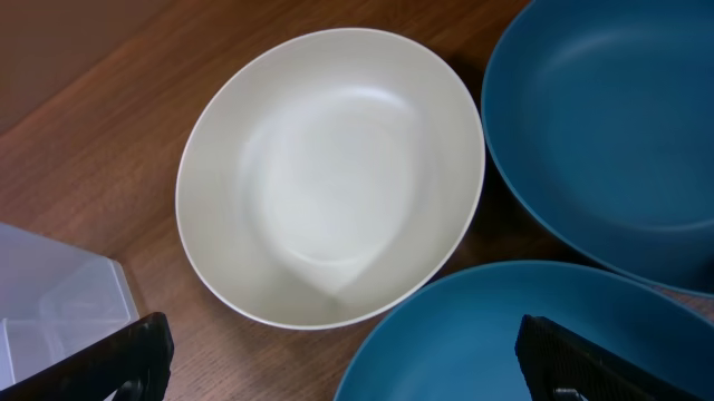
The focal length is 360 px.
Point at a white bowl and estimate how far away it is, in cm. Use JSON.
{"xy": [333, 162], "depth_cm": 27.8}
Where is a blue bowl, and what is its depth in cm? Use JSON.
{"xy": [598, 93], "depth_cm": 24.4}
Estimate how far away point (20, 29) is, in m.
0.34
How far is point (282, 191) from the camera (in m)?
0.28
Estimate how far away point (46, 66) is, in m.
0.38
